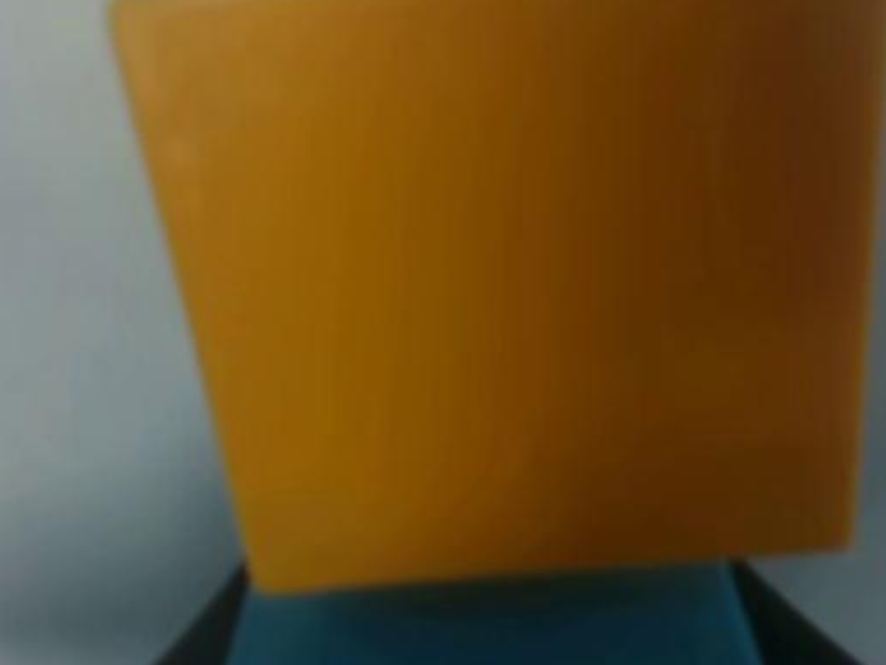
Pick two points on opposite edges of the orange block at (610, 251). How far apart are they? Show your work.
True size ≈ 4.9 cm
Endpoints: (172, 251), (873, 251)
Apparent size = 873 - 172 = 701 px
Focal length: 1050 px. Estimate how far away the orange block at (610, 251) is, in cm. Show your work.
Distance from the camera = focal length * true size / apparent size = 1050 * 4.9 / 701 = 7.3 cm
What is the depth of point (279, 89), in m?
0.068
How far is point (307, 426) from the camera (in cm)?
7.9
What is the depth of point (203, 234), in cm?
7.2
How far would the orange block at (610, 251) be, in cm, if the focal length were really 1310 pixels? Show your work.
Distance from the camera = focal length * true size / apparent size = 1310 * 4.9 / 701 = 9.2 cm
